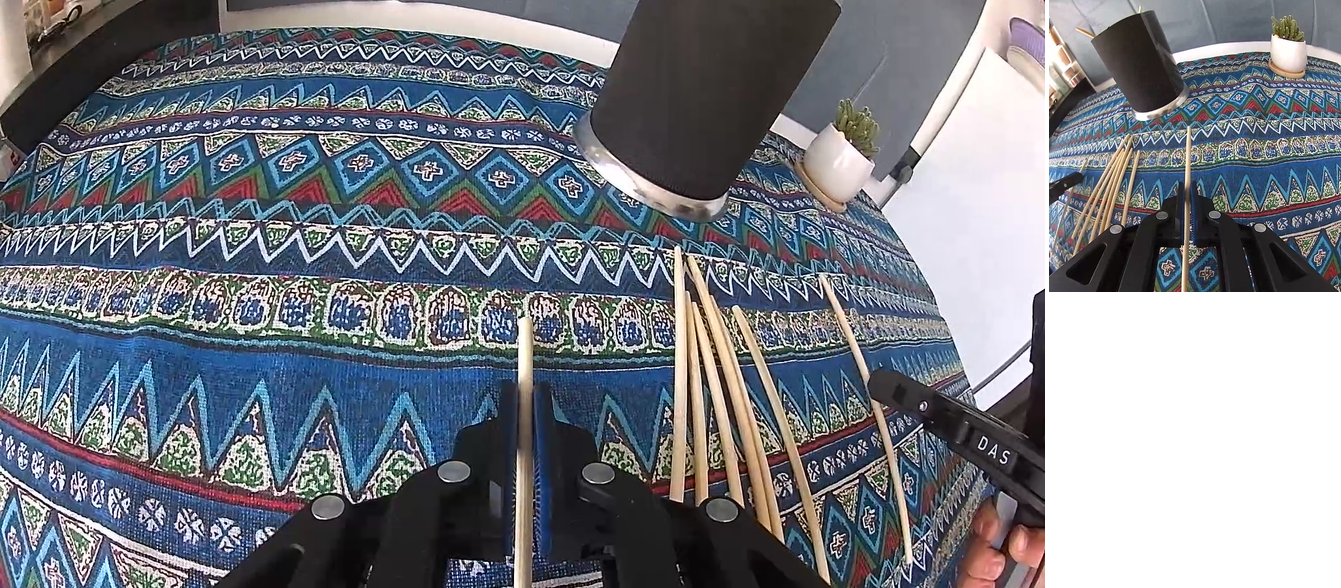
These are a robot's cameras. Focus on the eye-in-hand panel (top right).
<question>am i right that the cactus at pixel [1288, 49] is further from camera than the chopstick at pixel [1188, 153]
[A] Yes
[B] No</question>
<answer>A</answer>
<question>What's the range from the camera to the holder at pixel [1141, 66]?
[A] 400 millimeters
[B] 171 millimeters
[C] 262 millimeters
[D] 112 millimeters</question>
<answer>B</answer>
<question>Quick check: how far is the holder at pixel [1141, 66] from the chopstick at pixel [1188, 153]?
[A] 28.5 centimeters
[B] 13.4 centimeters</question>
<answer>B</answer>
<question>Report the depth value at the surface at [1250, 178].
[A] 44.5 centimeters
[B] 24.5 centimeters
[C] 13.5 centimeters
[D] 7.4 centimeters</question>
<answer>C</answer>
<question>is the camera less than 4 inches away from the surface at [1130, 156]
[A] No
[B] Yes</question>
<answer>A</answer>
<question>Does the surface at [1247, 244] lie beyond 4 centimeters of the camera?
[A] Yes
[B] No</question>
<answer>A</answer>
